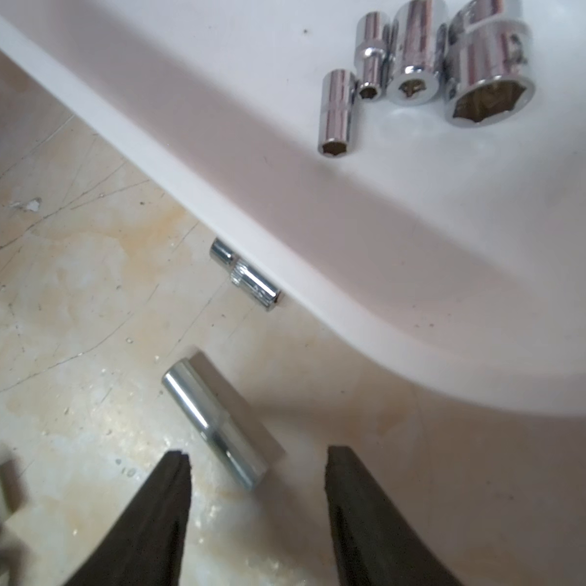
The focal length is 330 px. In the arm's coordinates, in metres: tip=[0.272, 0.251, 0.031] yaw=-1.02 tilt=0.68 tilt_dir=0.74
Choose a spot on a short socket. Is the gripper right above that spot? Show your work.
Short socket: pixel (418, 27)
Going straight down, the gripper lands at: (261, 459)
Gap right in the picture: about 0.056 m
Gap up in the picture: about 0.133 m
Picture right, in the arm's axes = (cos(yaw), sin(yaw)) = (cos(-1.02), sin(-1.02)) = (0.523, -0.852)
Picture up, in the arm's axes = (-sin(yaw), cos(yaw)) = (0.852, 0.523)
Move = gap right * picture right + gap up * picture up = 0.056 * (0.523, -0.852) + 0.133 * (0.852, 0.523) = (0.143, 0.022) m
New position = tip + move = (0.272, 0.251) + (0.143, 0.022) = (0.415, 0.273) m
Length of the move = sqrt(0.143^2 + 0.022^2) = 0.145 m
Lined up (within 0.02 m)? 0.145 >= 0.02, so no
